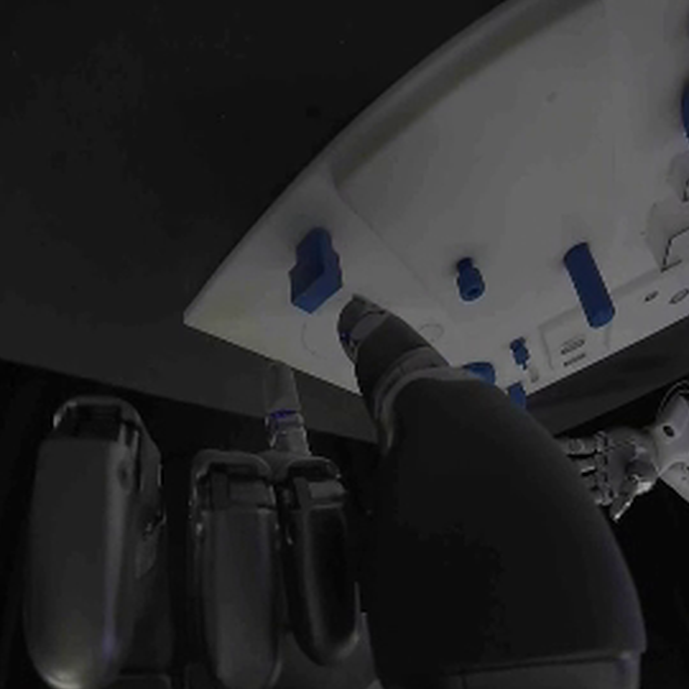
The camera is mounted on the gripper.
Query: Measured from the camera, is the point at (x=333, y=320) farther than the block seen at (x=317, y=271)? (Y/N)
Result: Y
